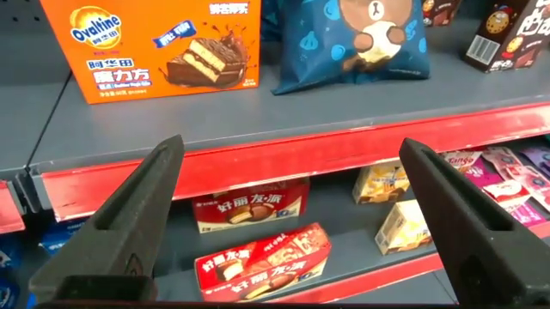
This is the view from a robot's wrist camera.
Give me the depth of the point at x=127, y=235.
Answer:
0.072 meters
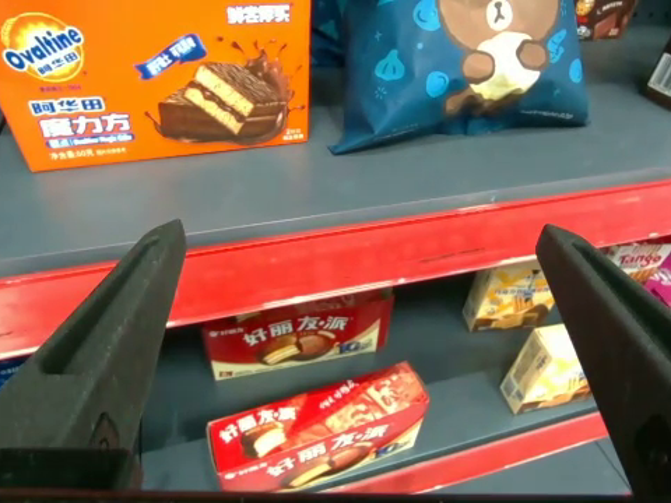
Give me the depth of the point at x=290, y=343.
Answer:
0.637 meters
